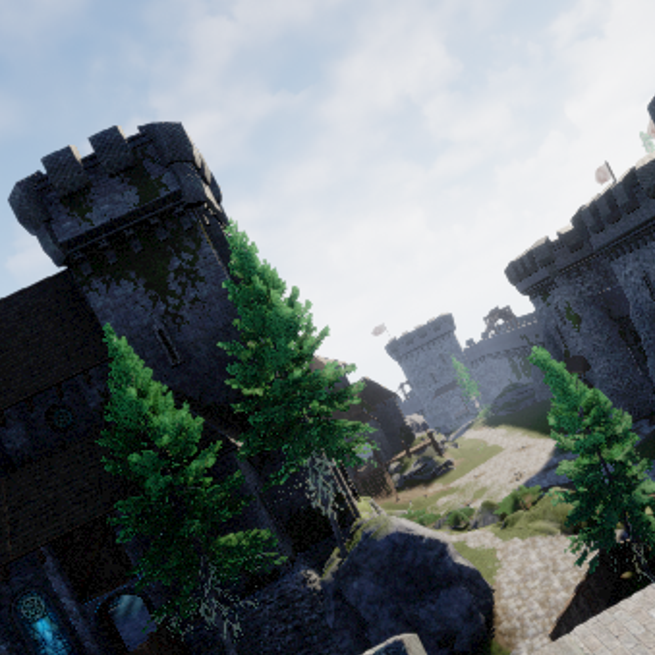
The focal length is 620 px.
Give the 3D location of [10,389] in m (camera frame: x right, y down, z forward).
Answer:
(-13.66, 2.91, 29.46)

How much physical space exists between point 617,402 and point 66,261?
139 ft

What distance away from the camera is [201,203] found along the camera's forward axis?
98.8ft

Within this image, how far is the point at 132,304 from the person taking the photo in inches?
1168

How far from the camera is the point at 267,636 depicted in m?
24.4

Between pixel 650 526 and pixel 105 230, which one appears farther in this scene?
pixel 105 230

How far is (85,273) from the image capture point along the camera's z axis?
29.6 m

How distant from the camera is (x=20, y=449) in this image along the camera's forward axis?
2907 centimetres

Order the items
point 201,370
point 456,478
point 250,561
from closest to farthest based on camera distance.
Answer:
point 250,561
point 201,370
point 456,478

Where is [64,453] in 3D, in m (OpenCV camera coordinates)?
(-10.79, 5.43, 27.54)

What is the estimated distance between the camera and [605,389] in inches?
1989

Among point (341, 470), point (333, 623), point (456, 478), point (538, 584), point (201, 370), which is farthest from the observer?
point (456, 478)

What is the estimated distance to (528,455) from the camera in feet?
178

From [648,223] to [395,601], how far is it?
2591 cm

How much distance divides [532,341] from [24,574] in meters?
63.1

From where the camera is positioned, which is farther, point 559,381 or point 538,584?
point 538,584

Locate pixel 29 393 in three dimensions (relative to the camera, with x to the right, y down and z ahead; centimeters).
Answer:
(-1269, 305, 2904)

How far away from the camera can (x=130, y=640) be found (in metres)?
29.6

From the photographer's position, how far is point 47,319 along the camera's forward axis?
31409mm

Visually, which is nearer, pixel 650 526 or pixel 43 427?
pixel 650 526

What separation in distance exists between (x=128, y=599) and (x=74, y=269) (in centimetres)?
1952

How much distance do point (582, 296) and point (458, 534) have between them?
25.6 metres

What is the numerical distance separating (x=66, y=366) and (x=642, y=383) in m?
43.6
